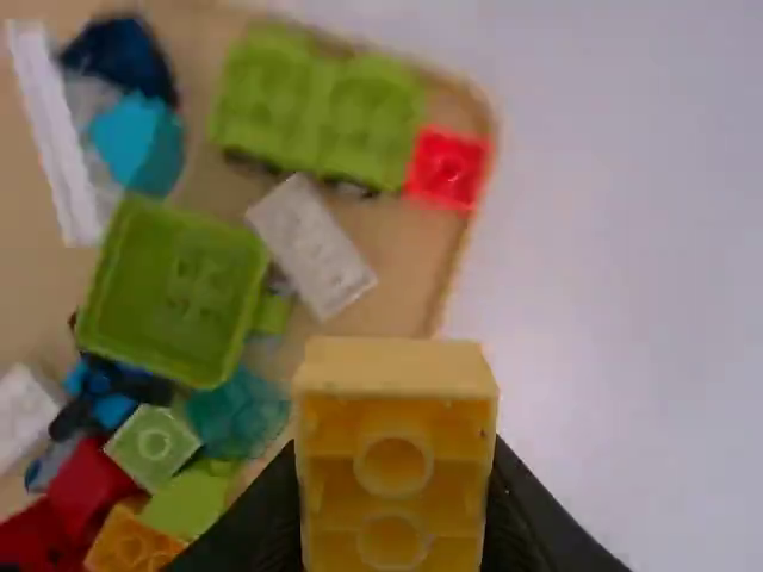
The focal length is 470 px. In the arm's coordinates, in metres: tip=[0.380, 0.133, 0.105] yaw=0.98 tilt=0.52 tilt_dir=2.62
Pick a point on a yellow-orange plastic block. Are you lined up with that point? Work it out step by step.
Yellow-orange plastic block: at (394, 448)
Spot straight below the gripper: (394, 459)
Offset right in the picture ≈ 0.001 m
Offset up in the picture ≈ 0.008 m
Picture right, in the arm's axes = (cos(yaw), sin(yaw)) = (cos(0.98), sin(0.98)) = (0.557, 0.830)
Picture up, in the arm's axes = (-sin(yaw), cos(yaw)) = (-0.830, 0.557)
Move = offset right × picture right + offset up × picture up = 0.001 × (0.557, 0.830) + 0.008 × (-0.830, 0.557) = (-0.006, 0.005) m
Target = tip + move = (0.380, 0.133) + (-0.006, 0.005) = (0.374, 0.138) m
Length of the move = √((-0.006)² + 0.005²) = 0.008 m
Lined up (within 0.02 m)? 0.008 < 0.02, so yes
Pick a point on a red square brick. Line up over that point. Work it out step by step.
Red square brick: at (448, 169)
Spot straight below the gripper: (394, 459)
Offset right in the picture ≈ 0.021 m
Offset up in the picture ≈ 0.096 m
Picture right, in the arm's axes = (cos(yaw), sin(yaw)) = (cos(0.98), sin(0.98)) = (0.557, 0.830)
Picture up, in the arm's axes = (-sin(yaw), cos(yaw)) = (-0.830, 0.557)
Move = offset right × picture right + offset up × picture up = 0.021 × (0.557, 0.830) + 0.096 × (-0.830, 0.557) = (-0.068, 0.071) m
Target = tip + move = (0.380, 0.133) + (-0.068, 0.071) = (0.312, 0.204) m
Length of the move = √((-0.068)² + 0.071²) = 0.098 m
Already lined up (within 0.02 m)? 0.098 ≥ 0.02, so no
